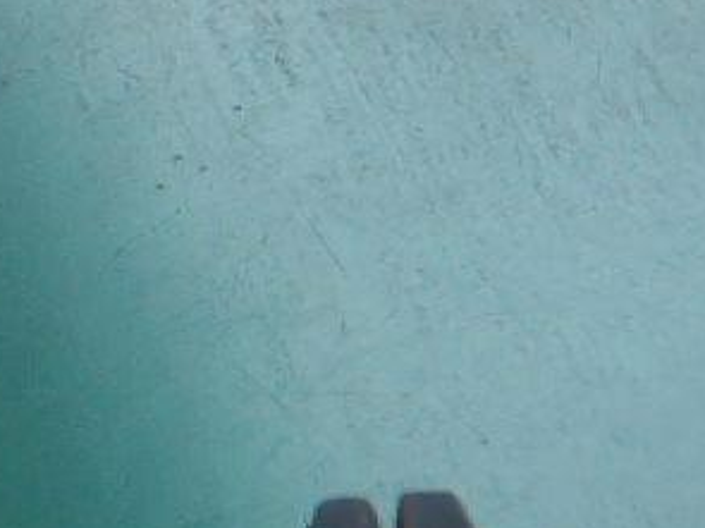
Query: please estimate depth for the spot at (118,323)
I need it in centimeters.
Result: 40.9 cm
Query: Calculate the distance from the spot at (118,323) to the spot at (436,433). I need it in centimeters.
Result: 11.6 cm
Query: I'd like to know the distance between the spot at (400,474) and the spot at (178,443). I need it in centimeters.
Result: 7.4 cm
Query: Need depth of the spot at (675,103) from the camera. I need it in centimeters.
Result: 43.4 cm
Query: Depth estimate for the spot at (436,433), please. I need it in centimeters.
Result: 38.4 cm
